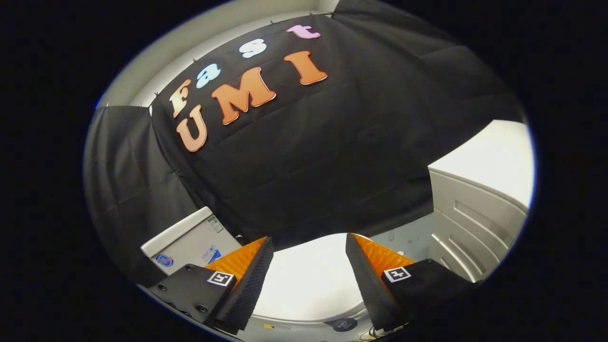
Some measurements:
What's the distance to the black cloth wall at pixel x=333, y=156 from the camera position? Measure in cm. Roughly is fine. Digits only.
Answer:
95
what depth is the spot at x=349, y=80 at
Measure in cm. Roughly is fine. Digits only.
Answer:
78
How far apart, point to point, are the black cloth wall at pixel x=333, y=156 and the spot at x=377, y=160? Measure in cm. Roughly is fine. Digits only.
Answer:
30
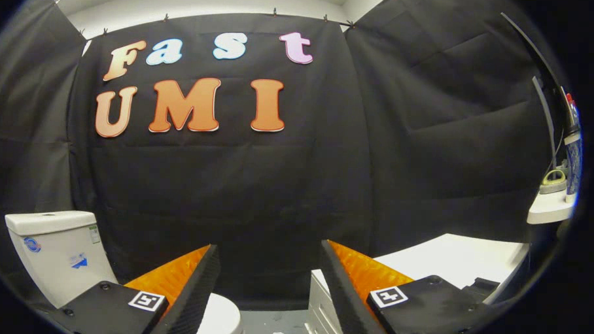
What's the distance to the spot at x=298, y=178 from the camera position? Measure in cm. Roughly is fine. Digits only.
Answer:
115
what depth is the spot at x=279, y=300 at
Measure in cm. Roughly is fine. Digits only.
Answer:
113
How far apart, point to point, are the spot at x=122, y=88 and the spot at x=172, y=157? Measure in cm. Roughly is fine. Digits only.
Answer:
68
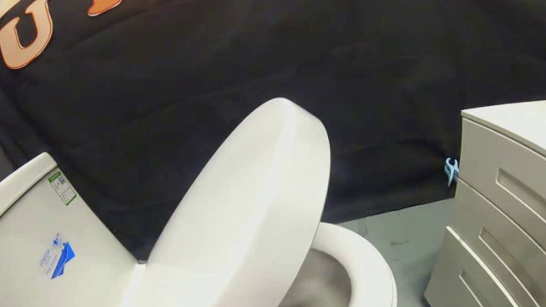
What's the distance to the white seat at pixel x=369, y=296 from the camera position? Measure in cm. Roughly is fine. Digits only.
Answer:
31
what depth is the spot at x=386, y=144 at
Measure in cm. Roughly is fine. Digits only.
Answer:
110
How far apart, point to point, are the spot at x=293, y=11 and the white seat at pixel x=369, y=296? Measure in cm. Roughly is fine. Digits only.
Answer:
96
